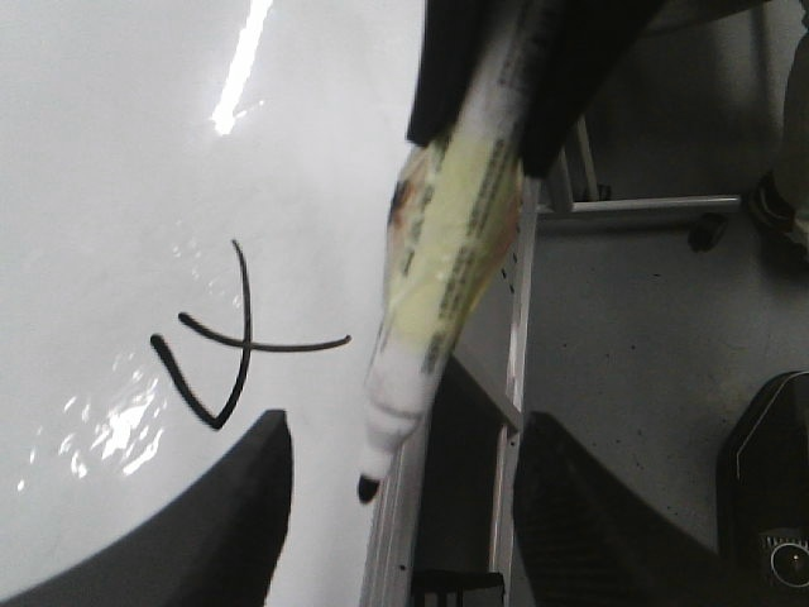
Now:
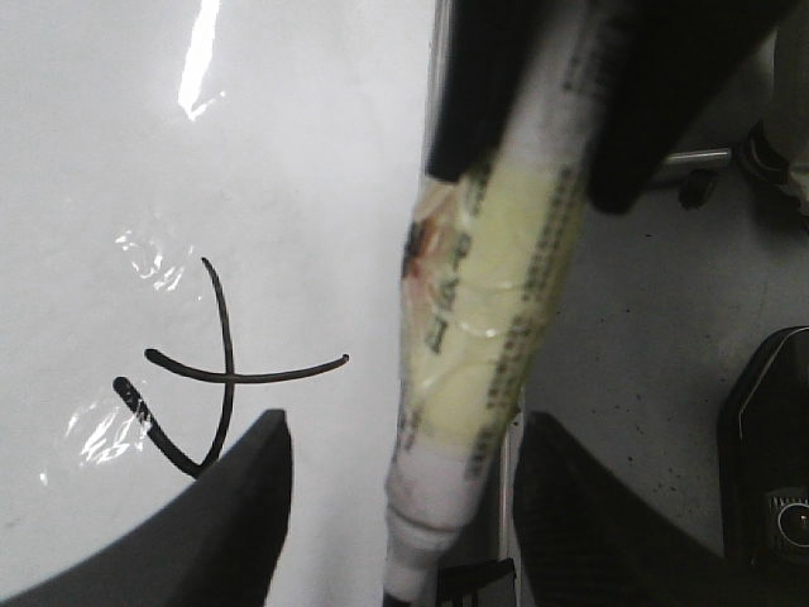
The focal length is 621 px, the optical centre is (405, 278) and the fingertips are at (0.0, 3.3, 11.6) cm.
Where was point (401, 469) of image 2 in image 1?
[375, 366]
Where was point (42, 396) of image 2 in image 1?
[90, 344]
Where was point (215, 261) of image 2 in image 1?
[243, 243]
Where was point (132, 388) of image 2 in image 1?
[164, 345]
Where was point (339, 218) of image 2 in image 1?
[352, 216]
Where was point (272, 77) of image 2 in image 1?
[304, 91]
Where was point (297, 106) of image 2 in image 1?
[324, 118]
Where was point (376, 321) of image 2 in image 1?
[376, 309]
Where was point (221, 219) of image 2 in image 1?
[251, 208]
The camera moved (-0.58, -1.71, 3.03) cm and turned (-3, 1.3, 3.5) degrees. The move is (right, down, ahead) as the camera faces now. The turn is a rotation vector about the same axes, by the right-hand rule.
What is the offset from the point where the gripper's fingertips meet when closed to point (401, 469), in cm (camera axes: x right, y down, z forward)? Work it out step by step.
Match in image 1: (375, 366)
Lens distortion: small
With the camera's turn undone = (375, 366) rotated by (3, -1.3, -3.5) degrees = (366, 335)
Disparity in y = 335 - 469 = -134 px
Pixels from centre = 335 - 278 = 57 px
Depth = (focal length * move down - pixels from centre * move ahead) / disparity = (621 * (-1.71) - 57 * 3.03) / (-134) = (-1061.91 - 172.71) / (-134) = -1234.62 / (-134) = 9.2 cm
Right of the camera = (x - centre x) * depth / focal length = (401 - 405) * 9.2 / 621 = -0.1 cm
Down from the camera = (y - centre y) * depth / focal length = (469 - 278) * 9.2 / 621 = 2.8 cm
From the fingertips = (right, down, depth) - fingertips = (-0.1, 2.8, 9.2) - (0.0, 3.3, 11.6) = (-0.1, -0.5, -2.4) cm
Would the fingertips close on that exact spot? maybe
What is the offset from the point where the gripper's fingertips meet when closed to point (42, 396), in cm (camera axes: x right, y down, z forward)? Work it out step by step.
Match in image 1: (90, 344)
Lens distortion: small
With the camera's turn undone = (90, 344) rotated by (3, -1.3, -3.5) degrees = (77, 332)
Disparity in y = 332 - 396 = -64 px
Pixels from centre = 332 - 278 = 54 px
Depth = (focal length * move down - pixels from centre * move ahead) / disparity = (621 * (-1.71) - 54 * 3.03) / (-64) = (-1061.91 - 163.62) / (-64) = -1225.53 / (-64) = 19.1 cm
Right of the camera ~ -11.0 cm
Down from the camera ~ 3.6 cm
From the fingertips = (right, down, depth) - fingertips = (-11.0, 3.6, 19.1) - (0.0, 3.3, 11.6) = (-11.0, 0.3, 7.5) cm
Would the fingertips close on that exact spot? no
